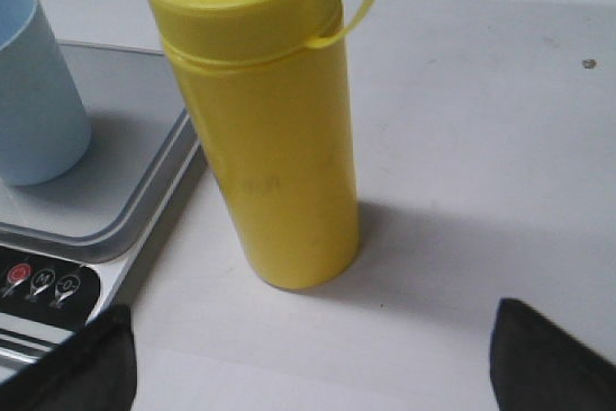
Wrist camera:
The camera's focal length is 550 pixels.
Scanning the image like a line of English text, which would you come to first, the bottle near (245, 5) or the cup? the cup
With y measured upward from the image's bottom edge, which of the cup or the bottle near (245, 5) comes first when sorting by y descending? the bottle
Suppose the image is mirrored top-to-bottom; is the cup then positioned lower in it than the bottle near (245, 5)? no
If the gripper is at the image centre, which way, left or right, must it move in the image to reach the cup? left
Someone says the bottle near (245, 5) is farther from the camera than the cup. Are they right? no
